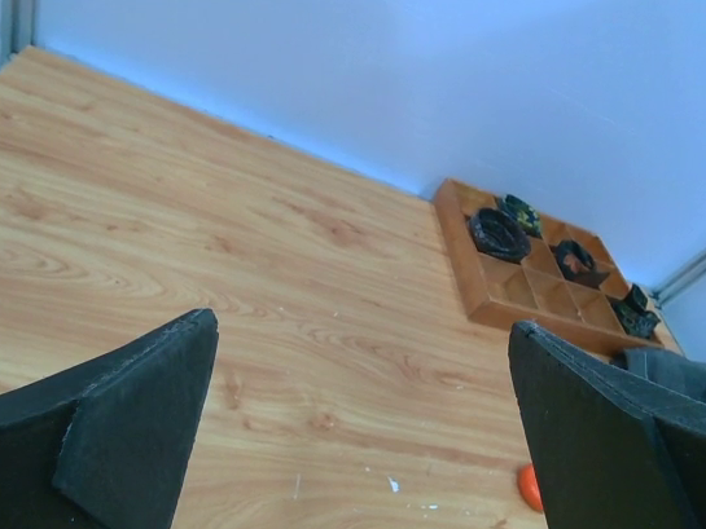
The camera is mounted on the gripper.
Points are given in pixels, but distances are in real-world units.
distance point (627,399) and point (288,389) 41.2 cm.
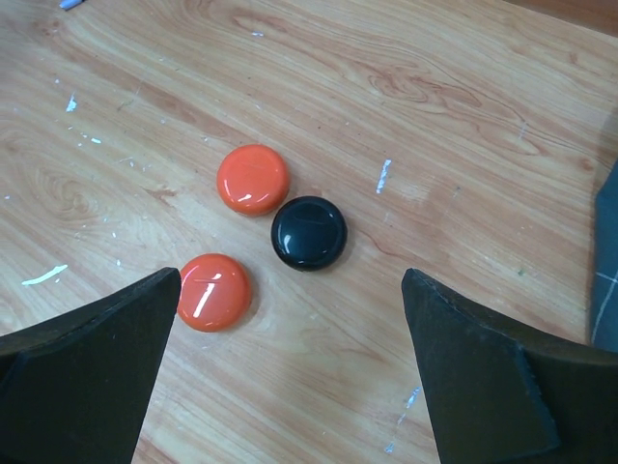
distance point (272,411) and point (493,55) 29.3 cm.
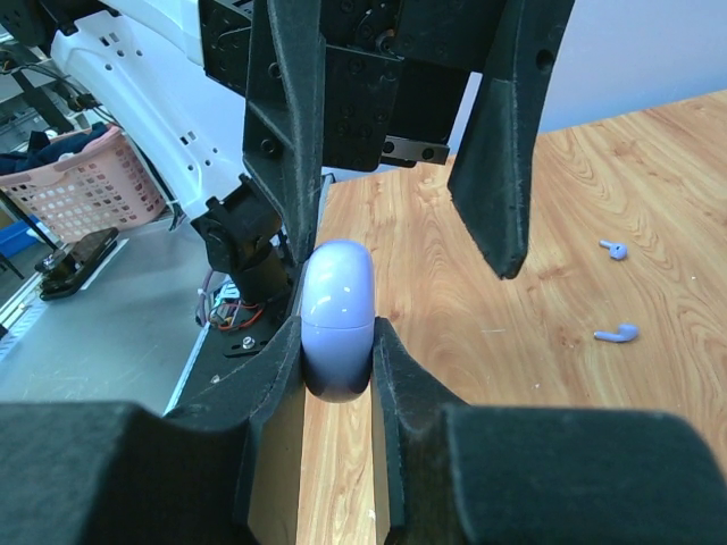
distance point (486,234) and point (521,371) 25.6 cm.
